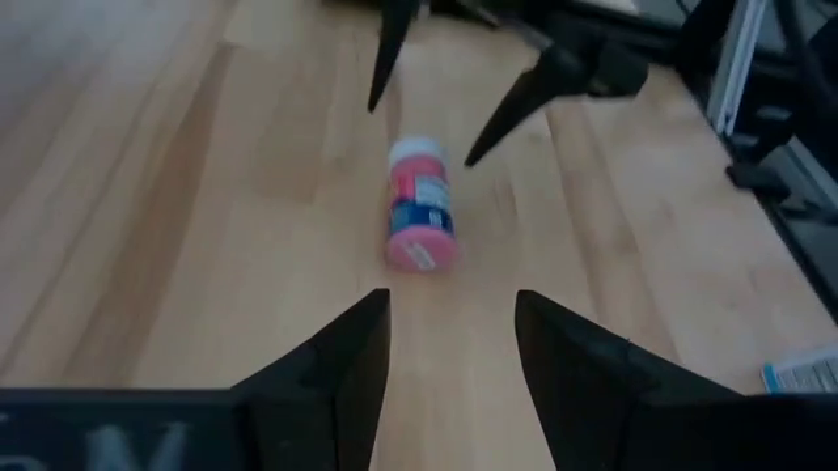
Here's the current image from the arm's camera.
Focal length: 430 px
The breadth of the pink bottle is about 3 centimetres.
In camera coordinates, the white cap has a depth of 27 centimetres.
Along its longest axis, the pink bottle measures 8 centimetres.
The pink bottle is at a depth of 23 centimetres.
